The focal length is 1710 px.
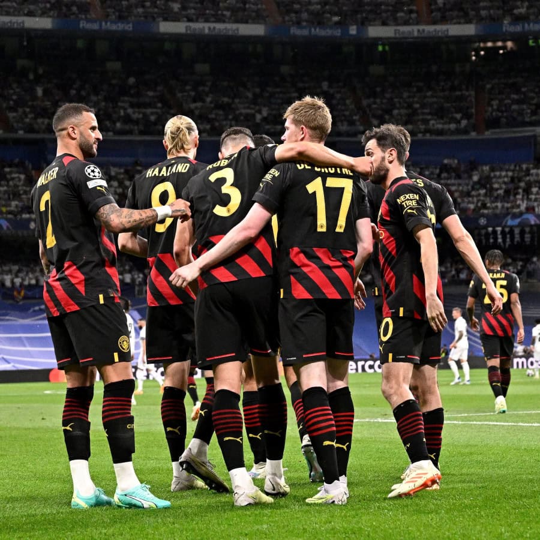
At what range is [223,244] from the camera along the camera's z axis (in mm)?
10758

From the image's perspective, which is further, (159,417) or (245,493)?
(159,417)

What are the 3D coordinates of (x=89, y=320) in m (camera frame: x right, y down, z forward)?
(-1.15, 0.32, 10.89)

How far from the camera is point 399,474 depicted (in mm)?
13687

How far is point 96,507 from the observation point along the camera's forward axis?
1091 cm

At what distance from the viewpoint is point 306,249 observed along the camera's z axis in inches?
431

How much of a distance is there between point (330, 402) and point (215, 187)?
5.43 feet

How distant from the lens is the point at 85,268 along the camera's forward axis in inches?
435

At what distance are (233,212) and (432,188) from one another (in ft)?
7.14

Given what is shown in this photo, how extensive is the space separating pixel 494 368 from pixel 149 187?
14877 millimetres

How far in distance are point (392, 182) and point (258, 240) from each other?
169cm

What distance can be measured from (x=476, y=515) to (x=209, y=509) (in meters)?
1.76

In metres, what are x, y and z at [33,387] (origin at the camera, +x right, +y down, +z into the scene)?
(-7.23, 3.59, 52.28)

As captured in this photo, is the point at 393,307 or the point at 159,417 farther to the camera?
the point at 159,417

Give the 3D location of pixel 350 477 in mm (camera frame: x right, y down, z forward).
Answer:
(629, 1628, 13398)

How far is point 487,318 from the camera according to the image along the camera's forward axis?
28250 millimetres

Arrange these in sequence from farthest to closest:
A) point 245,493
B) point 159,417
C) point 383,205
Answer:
point 159,417 > point 383,205 > point 245,493

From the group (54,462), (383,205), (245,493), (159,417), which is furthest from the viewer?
(159,417)

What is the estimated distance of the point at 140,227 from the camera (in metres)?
10.8

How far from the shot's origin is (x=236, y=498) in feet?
34.0

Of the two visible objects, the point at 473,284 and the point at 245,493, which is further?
the point at 473,284

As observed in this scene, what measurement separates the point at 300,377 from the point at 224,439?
0.62 m

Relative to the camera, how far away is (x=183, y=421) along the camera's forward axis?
13.2 m
